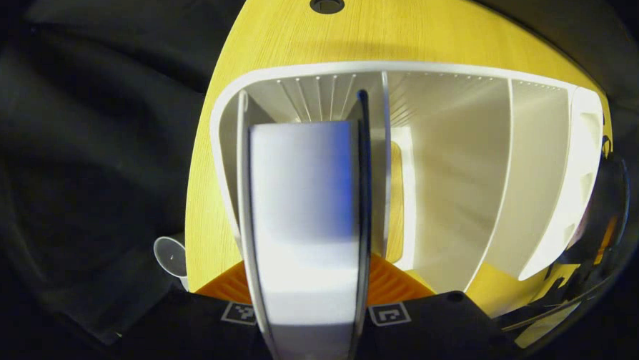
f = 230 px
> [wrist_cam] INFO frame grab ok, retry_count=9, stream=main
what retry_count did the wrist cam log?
9
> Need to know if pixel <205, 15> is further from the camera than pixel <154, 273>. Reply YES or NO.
NO
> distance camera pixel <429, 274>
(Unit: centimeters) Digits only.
23.6
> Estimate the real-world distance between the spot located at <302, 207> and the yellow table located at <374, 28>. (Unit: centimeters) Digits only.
32.4
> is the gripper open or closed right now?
open, around the white object
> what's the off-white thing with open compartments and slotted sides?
a plastic bin or organizer
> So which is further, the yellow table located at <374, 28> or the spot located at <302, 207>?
yellow table
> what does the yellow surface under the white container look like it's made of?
It looks like wood or a wood-grain laminate.
